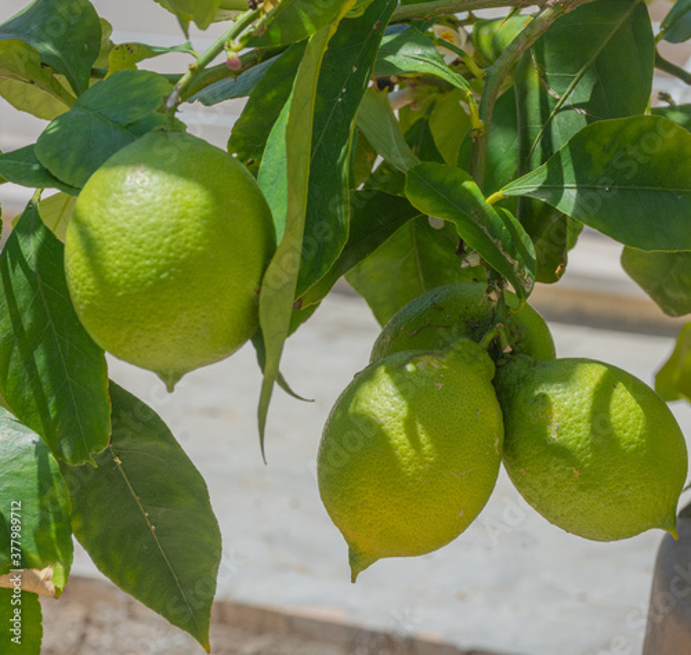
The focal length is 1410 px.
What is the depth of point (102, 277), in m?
0.442
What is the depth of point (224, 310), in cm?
44.0
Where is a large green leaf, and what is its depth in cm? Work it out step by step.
Location: (288, 207)
Endpoints: (263, 448), (350, 0)
Span in the image = sqrt((350 - 263)**2 + (448 - 0)**2) = 456 px
Real span ~ 13.8 cm
Distance from the camera = focal length * real span / span in the image = 1410 * 13.8 / 456 = 42.7 cm
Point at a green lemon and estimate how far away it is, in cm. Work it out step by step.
Location: (167, 253)
Endpoints: (167, 386), (176, 134)
Span in the image = sqrt((176 - 167)**2 + (386 - 134)**2) = 252 px
Real span ~ 7.9 cm
Distance from the camera = focal length * real span / span in the image = 1410 * 7.9 / 252 = 44.2 cm
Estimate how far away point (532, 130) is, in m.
0.593
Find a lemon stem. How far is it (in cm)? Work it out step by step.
Location: (209, 58)
Endpoints: (165, 107), (256, 8)
Span in the image = sqrt((256 - 165)**2 + (107 - 8)**2) = 134 px
Real span ~ 4.4 cm
Distance from the camera = focal length * real span / span in the image = 1410 * 4.4 / 134 = 46.3 cm
